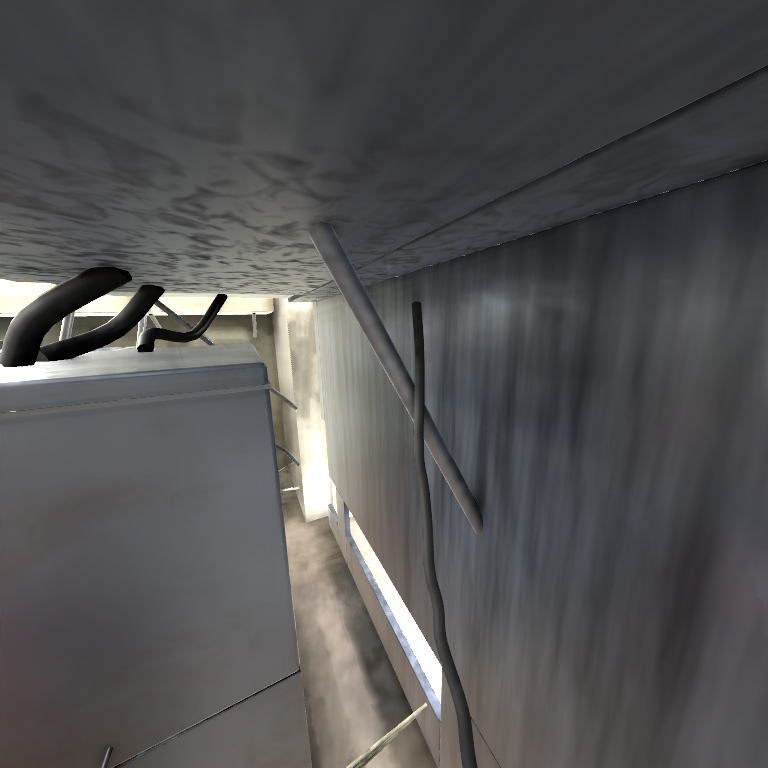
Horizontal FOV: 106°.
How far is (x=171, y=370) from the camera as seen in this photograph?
1.098ft

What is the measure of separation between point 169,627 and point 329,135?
1.847 ft

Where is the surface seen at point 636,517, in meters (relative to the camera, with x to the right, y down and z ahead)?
(0.193, 0.102, 0.221)

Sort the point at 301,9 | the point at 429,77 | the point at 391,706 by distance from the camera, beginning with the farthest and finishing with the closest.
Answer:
the point at 391,706
the point at 429,77
the point at 301,9

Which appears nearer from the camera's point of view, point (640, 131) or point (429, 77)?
point (429, 77)

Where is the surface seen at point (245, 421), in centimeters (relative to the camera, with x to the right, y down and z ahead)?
(-18.1, 4.9, 37.6)

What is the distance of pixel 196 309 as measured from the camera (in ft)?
3.86

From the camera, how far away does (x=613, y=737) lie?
256 mm

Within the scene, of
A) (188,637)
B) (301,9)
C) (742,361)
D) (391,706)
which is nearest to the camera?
(301,9)

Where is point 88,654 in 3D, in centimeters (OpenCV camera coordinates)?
(-35.5, 32.5, 34.6)

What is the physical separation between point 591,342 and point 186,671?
0.64 m

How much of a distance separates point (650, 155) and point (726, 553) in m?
0.24

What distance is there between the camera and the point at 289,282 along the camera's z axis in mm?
549

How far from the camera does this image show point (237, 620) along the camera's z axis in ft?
1.38

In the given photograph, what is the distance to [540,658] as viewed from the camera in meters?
0.32

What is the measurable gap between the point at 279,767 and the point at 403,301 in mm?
836

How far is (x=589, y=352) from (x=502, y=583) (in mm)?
300

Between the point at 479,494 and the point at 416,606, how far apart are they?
375 mm

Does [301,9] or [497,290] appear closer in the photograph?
[301,9]

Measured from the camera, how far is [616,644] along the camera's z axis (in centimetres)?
24.4

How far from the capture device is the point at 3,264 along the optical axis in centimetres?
34.2

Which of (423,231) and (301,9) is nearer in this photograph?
(301,9)

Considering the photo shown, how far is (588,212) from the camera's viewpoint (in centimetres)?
22.0
